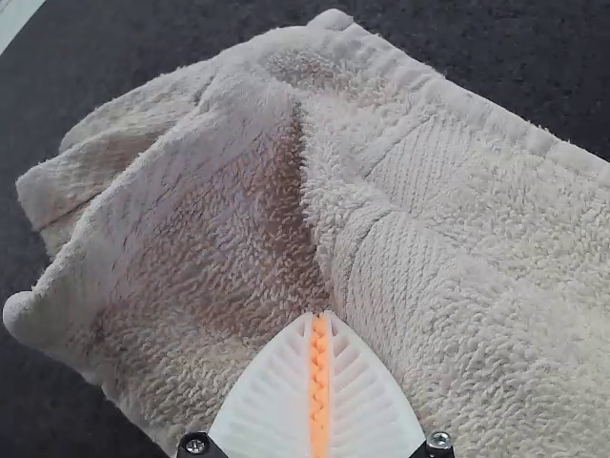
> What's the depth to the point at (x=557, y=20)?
about 5.6 in
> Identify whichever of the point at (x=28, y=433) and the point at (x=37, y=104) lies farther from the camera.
the point at (x=37, y=104)
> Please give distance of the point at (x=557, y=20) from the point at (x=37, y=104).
about 11.1 in
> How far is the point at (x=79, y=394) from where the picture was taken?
about 6.7 in
